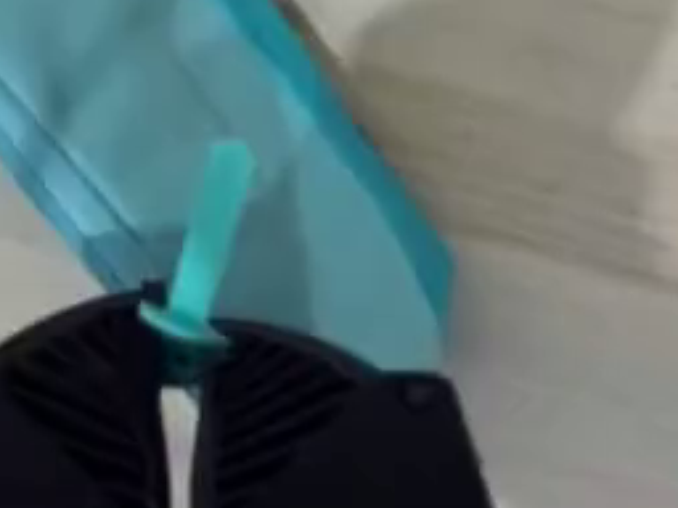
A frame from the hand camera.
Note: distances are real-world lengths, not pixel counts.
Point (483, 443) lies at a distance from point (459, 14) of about 140mm.
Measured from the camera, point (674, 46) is 288mm away.
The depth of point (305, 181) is 252mm.
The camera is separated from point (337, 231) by 255mm.
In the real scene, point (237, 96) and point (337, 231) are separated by 44mm, point to point.
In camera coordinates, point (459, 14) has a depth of 289mm.
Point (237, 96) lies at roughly 245mm from the camera.
